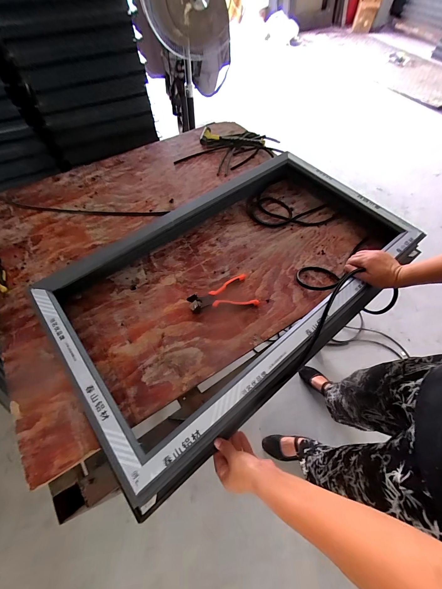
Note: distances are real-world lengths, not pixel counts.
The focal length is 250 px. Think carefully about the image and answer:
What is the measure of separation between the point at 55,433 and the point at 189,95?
2.01 m

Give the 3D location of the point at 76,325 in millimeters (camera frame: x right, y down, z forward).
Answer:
(-344, 74, 598)

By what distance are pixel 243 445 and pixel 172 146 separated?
104.5cm

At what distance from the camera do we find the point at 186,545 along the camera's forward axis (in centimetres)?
94.4

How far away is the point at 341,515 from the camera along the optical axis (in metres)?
0.32

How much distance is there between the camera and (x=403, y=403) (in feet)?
1.58

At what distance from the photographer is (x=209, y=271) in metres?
0.69

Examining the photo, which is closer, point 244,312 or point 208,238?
point 244,312

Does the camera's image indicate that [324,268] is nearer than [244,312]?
No

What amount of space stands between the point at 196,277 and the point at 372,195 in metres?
2.08

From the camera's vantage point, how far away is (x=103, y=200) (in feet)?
2.72

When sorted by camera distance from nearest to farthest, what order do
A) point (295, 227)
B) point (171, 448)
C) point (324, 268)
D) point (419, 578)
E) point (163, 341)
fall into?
1. point (419, 578)
2. point (171, 448)
3. point (163, 341)
4. point (324, 268)
5. point (295, 227)

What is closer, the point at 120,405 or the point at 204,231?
the point at 120,405

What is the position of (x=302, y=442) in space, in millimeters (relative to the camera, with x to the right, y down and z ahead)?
(336, 609, 1029)

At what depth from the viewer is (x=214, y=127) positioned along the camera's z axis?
3.585 ft

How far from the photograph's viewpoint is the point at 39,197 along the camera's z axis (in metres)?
0.83

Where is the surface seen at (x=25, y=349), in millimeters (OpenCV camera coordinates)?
(-446, 126, 571)

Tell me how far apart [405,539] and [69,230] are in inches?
36.73

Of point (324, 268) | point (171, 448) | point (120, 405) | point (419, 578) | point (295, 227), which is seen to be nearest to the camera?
point (419, 578)

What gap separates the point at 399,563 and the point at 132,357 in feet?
1.67

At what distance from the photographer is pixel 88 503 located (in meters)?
0.45

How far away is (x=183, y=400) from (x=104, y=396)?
160 millimetres

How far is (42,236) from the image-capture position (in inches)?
29.08
